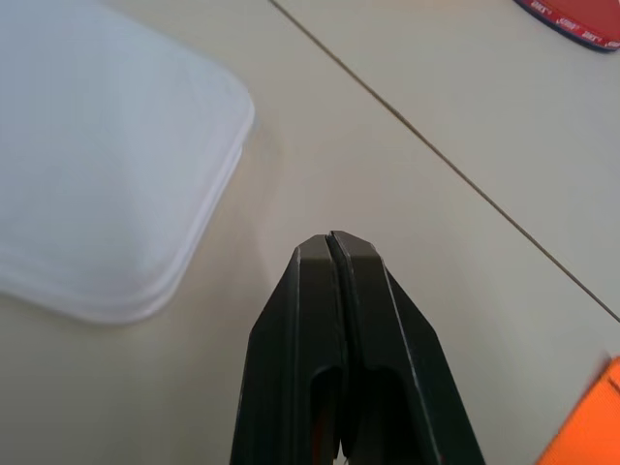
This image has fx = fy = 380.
**Question:** Please report the distance between the lens and point (x=506, y=210). Report lengths in inches.
**Answer:** Approximately 7.0 in.

**Question:** Tell me whether point (x=307, y=322) is closer to the camera than point (x=228, y=223). Answer yes or no.
**Answer:** Yes.

**Question:** Tell me how far into the scene point (x=140, y=236) sits, measured from the camera. Report lengths in inches.
**Answer:** Approximately 4.1 in.

**Question:** Find the distance between point (x=298, y=25) and the camera. Report lengths in inches.
**Answer:** Approximately 7.3 in.

**Question:** how far away is point (x=298, y=25) from point (x=307, y=322)
Report lengths in inches.
**Answer:** Approximately 6.7 in.

